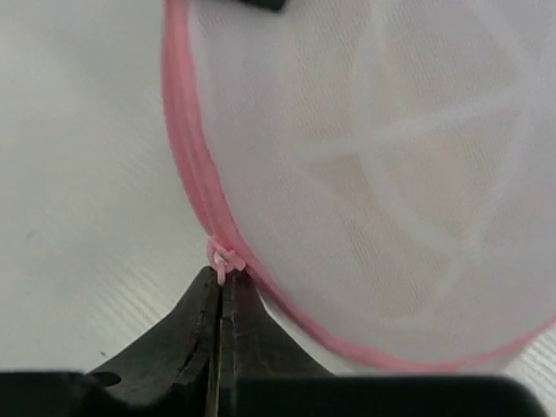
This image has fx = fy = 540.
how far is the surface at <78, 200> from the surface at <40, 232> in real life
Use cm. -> 2.7 cm
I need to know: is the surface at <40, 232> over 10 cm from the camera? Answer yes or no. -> Yes
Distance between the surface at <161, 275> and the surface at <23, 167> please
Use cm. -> 9.9 cm
